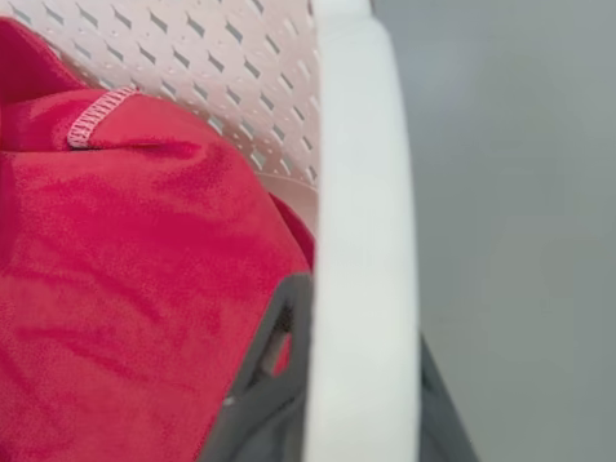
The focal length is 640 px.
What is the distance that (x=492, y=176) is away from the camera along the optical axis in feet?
0.872

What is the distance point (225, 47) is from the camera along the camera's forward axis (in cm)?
17.5

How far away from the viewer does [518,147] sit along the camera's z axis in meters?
0.266

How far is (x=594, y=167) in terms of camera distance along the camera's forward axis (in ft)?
0.882

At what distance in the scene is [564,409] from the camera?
256 mm

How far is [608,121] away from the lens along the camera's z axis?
0.272 metres

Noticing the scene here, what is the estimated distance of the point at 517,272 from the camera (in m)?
0.265

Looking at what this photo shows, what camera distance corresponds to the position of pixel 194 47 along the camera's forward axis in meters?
0.180

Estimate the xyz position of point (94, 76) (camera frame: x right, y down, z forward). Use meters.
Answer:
(-0.067, -0.048, 0.200)

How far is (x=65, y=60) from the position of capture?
0.198 metres
